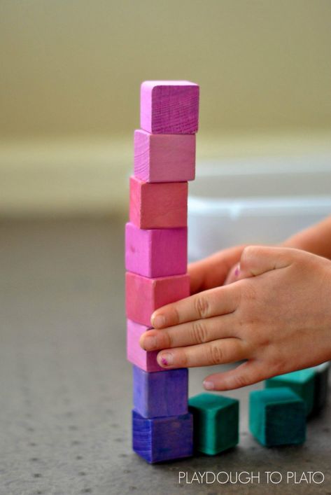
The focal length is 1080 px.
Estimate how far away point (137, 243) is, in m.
0.568
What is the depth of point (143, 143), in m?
0.550
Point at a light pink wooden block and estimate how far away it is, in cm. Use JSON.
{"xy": [152, 294], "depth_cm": 56.2}
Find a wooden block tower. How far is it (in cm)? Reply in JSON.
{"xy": [159, 262], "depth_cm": 56.1}
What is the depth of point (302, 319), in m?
0.564
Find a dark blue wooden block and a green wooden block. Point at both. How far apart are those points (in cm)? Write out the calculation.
Dark blue wooden block: pixel (162, 437), depth ≈ 57.9 cm
Green wooden block: pixel (214, 422), depth ≈ 58.5 cm
Offset in the image plane ≈ 2.9 cm
Depth offset = 58.5 - 57.9 = 0.6 cm
Distance = √(offset in the image plane² + depth offset²) = √(2.9² + 0.6²) = 3.0 cm
